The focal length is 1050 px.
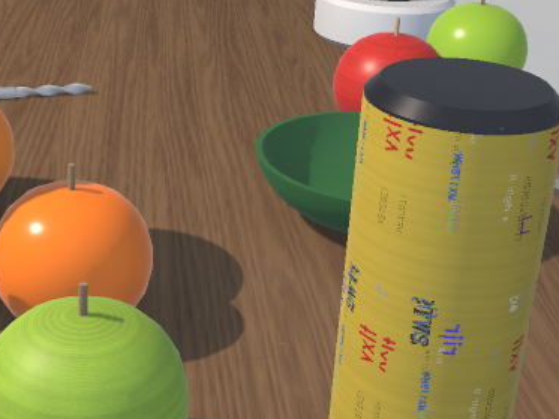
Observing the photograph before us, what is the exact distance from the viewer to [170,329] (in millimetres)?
413

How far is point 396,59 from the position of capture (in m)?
0.58

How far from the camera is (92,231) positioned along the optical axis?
1.230 ft

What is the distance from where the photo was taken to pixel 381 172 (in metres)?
0.28

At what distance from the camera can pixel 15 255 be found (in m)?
0.37

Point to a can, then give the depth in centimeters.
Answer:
(439,288), 28.2 centimeters

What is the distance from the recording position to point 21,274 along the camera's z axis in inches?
14.69

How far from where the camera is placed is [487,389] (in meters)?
0.30
